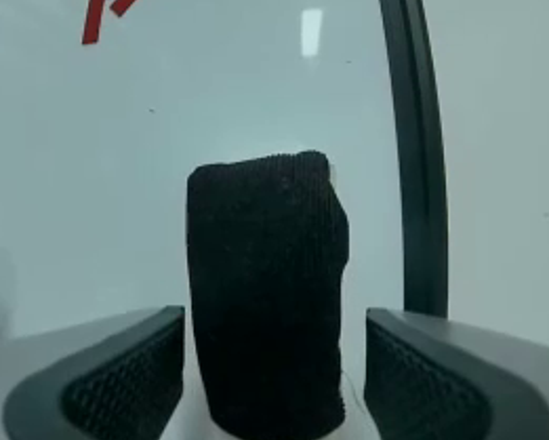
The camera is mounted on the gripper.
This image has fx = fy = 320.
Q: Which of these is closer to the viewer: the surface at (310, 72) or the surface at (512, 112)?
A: the surface at (310, 72)
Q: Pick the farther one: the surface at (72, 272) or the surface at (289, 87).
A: the surface at (72, 272)
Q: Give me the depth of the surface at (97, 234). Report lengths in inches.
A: approximately 5.8 inches
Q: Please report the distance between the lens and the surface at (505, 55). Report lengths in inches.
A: approximately 6.3 inches
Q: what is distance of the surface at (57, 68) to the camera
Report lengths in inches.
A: approximately 5.5 inches
